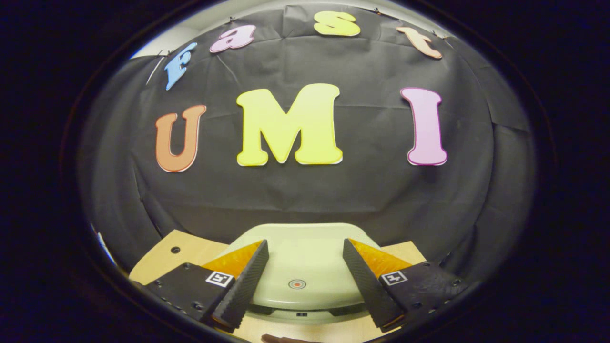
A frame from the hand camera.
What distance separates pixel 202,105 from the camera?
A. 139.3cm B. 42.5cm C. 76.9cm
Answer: B
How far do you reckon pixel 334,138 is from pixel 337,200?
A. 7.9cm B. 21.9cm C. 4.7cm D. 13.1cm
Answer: B
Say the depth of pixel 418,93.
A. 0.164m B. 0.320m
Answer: B
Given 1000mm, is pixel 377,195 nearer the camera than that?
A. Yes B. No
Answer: A
